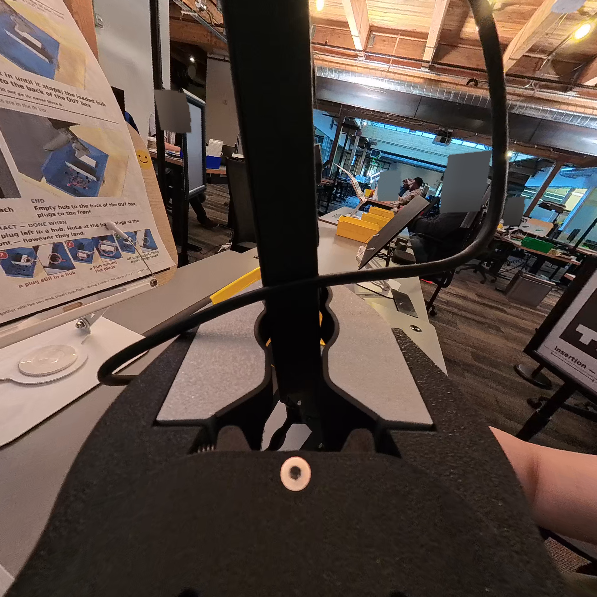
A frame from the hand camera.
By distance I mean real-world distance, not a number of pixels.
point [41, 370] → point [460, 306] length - 3.439 m
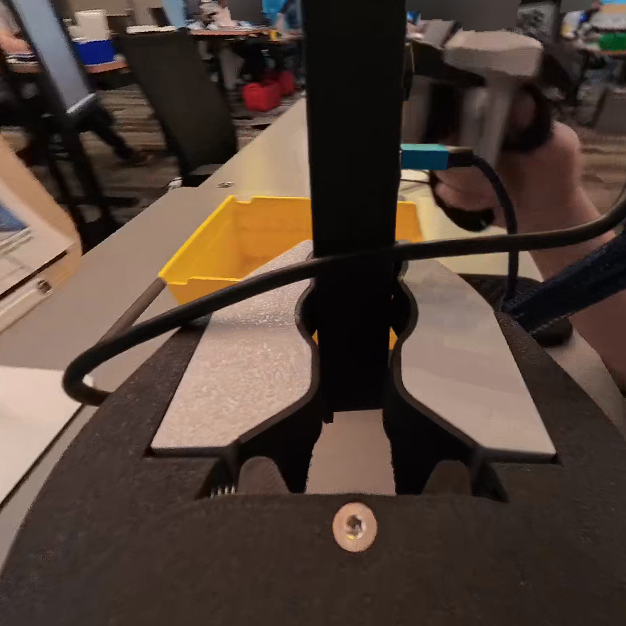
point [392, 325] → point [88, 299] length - 0.560 m
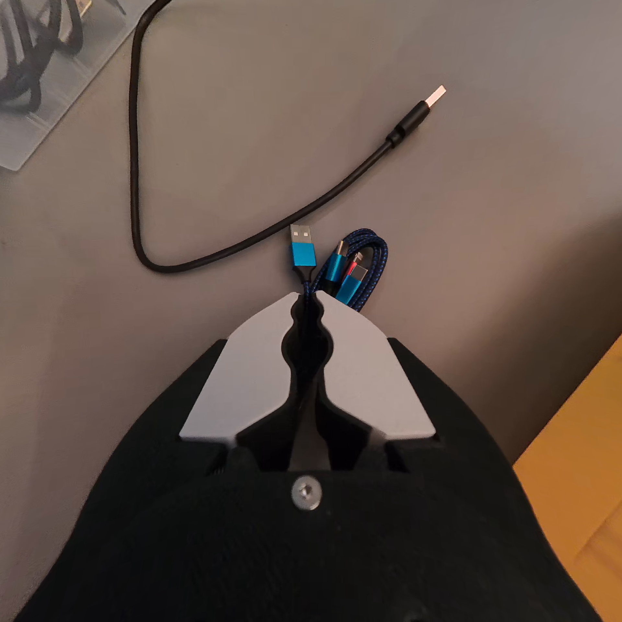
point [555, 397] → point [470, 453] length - 0.115 m
